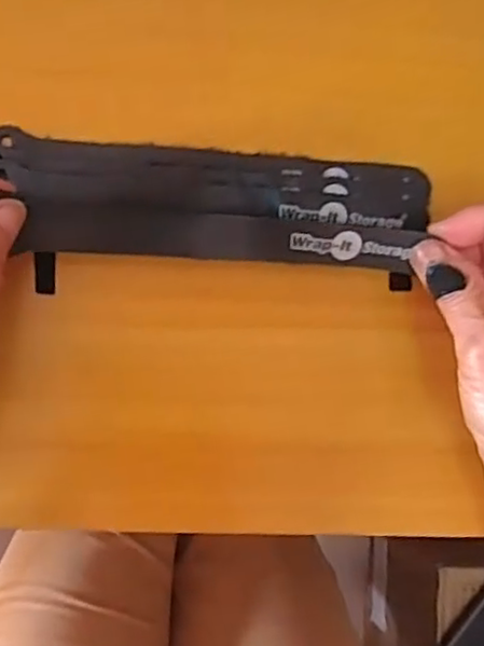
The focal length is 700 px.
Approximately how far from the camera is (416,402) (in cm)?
33.1

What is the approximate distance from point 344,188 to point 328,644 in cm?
31.8

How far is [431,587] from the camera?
0.684 metres

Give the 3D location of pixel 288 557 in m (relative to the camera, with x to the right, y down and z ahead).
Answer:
(0.032, 0.167, 0.488)

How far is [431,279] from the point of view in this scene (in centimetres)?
31.0

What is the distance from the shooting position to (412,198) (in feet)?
1.113

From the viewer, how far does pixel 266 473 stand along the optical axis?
0.319m

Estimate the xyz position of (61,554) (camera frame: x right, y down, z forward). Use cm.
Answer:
(-11.6, 14.9, 42.4)

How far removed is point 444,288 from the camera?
0.307 m

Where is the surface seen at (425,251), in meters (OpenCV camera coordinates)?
(0.074, -0.028, 0.310)

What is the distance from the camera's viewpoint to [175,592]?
491 mm

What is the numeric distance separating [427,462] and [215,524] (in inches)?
4.04

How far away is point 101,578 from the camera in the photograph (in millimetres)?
427

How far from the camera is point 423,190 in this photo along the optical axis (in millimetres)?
341
